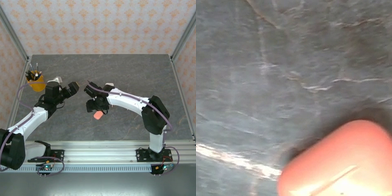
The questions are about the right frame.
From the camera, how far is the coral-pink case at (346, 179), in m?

Roughly 0.140 m from the viewpoint.

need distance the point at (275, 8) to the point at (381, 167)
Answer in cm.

It's about 8.6 cm.

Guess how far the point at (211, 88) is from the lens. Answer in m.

I'd say 0.167 m.

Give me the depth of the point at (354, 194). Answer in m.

0.140 m.

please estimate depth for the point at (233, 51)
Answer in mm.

The camera is 160 mm from the point at (233, 51).

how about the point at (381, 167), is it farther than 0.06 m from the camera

Yes.

